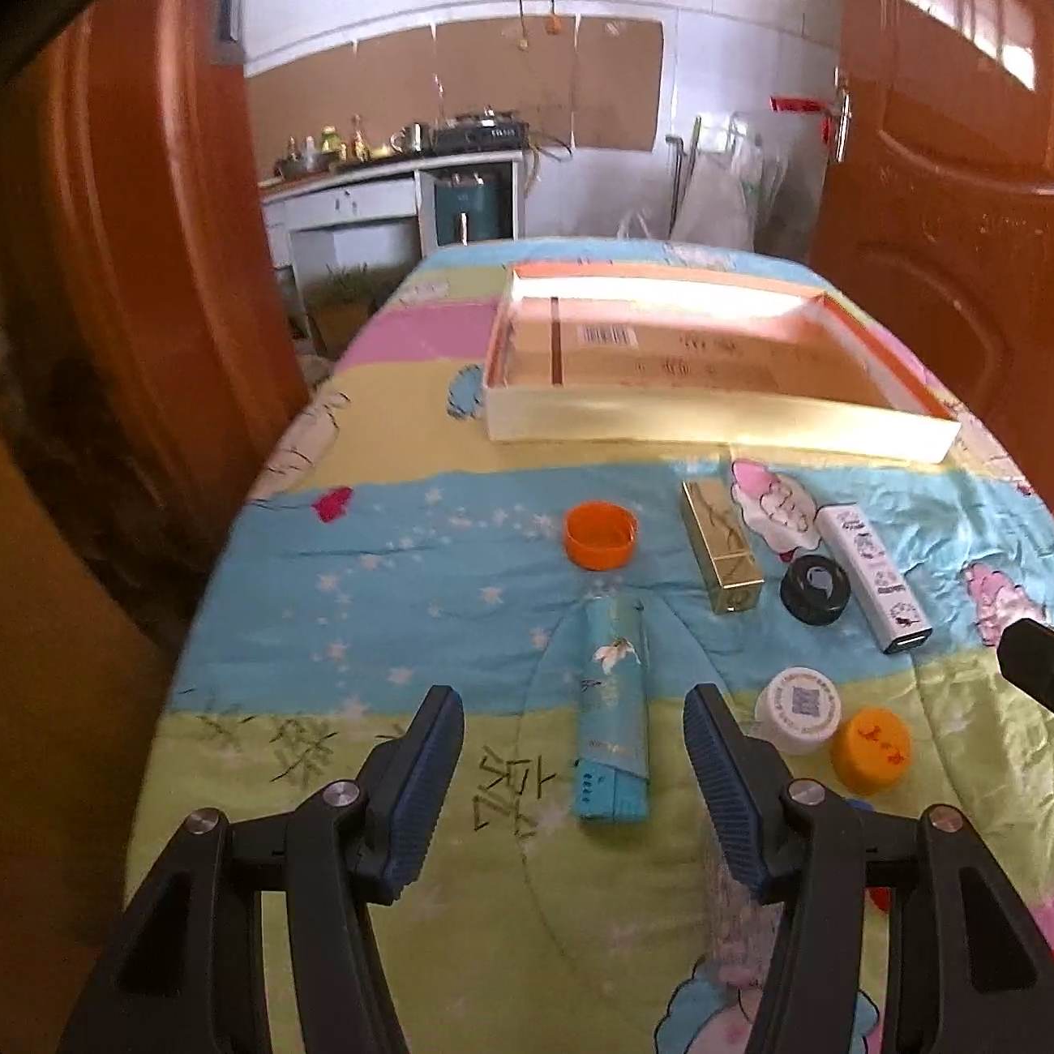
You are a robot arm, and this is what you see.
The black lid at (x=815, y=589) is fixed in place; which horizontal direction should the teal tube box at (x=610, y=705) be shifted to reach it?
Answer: right
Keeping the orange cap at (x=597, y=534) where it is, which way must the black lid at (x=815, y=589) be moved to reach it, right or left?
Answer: left
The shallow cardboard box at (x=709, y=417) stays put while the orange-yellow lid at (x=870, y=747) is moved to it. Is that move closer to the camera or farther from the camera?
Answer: farther
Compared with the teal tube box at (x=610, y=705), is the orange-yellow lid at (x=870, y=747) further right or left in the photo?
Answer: right
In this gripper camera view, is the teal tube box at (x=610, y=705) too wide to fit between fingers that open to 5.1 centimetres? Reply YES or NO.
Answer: NO
